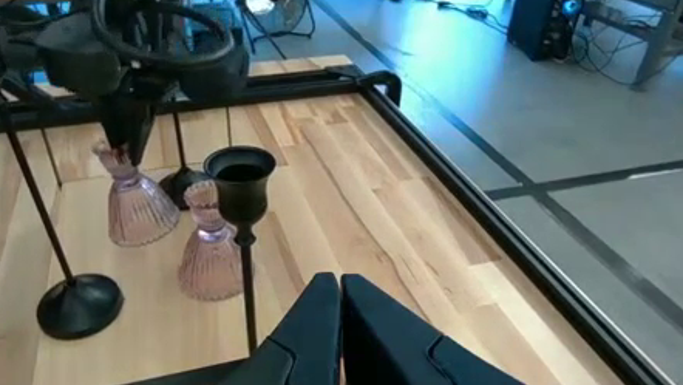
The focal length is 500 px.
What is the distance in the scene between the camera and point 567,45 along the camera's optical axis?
12.458ft

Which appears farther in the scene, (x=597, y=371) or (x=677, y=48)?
(x=677, y=48)

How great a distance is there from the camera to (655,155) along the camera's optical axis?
2.812 meters

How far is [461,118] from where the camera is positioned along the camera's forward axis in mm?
3043

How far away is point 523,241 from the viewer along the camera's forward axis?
574 millimetres

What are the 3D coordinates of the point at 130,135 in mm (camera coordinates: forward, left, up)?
(405, 174, 47)

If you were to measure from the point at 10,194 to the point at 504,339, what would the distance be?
59.4 centimetres

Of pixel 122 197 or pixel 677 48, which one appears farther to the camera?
pixel 677 48

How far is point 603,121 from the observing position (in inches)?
122.45

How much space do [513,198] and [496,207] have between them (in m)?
1.879

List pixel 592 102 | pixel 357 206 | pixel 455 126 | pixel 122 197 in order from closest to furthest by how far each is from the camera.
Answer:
pixel 122 197 → pixel 357 206 → pixel 455 126 → pixel 592 102

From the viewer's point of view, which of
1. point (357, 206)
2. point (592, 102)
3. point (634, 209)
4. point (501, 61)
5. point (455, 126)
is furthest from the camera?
point (501, 61)

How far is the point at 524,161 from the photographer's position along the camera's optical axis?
267.7 cm

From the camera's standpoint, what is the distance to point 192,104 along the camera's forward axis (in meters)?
0.813

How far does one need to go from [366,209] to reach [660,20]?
3542 millimetres

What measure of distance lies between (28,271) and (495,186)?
7.384 ft

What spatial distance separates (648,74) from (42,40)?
3.926m

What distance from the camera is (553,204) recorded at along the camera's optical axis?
2377 mm

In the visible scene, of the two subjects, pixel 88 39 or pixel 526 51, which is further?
pixel 526 51

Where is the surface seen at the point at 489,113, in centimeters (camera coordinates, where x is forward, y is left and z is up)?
(311.7, -86.4, 46.1)

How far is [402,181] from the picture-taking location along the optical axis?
685 millimetres

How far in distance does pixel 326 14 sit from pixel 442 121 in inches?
82.98

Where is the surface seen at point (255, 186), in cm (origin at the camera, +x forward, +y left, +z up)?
(21.5, 3.7, 0.2)
